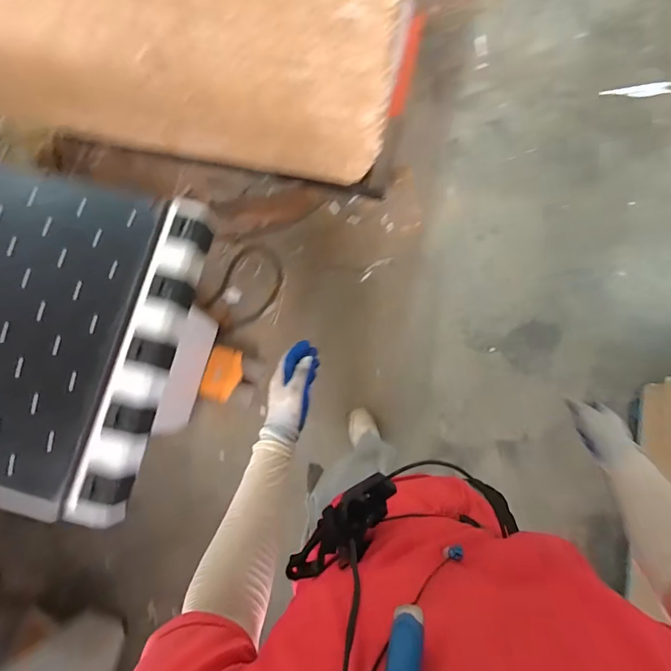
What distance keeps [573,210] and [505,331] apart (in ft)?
1.694

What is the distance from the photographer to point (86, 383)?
68.7cm

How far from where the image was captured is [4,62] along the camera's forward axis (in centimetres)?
109.4

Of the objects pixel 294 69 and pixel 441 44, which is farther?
pixel 441 44

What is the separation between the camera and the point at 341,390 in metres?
1.785

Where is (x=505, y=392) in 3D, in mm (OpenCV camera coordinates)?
(658, 222, 1605)

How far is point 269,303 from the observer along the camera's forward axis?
1.766 m

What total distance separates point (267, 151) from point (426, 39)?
1.241m

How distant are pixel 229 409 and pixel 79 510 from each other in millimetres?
969

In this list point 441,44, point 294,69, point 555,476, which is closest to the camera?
point 294,69

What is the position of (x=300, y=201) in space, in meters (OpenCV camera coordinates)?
(-0.156, -0.590, 1.826)

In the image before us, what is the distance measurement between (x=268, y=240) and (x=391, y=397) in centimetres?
84.8

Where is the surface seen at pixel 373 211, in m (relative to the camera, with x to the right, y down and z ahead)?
(0.161, -0.530, 1.768)

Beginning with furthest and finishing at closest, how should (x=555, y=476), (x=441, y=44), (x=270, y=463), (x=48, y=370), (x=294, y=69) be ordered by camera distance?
1. (x=441, y=44)
2. (x=555, y=476)
3. (x=294, y=69)
4. (x=48, y=370)
5. (x=270, y=463)

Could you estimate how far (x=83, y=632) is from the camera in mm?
1237

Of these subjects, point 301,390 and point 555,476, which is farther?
point 555,476

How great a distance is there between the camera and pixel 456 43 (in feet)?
5.948

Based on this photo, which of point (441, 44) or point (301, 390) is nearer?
point (301, 390)

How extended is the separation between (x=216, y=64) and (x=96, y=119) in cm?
55.4

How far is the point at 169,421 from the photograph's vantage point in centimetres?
155.4

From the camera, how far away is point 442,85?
1893 mm

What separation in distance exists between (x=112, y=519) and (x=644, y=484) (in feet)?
2.590

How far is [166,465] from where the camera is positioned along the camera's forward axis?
1.557 metres
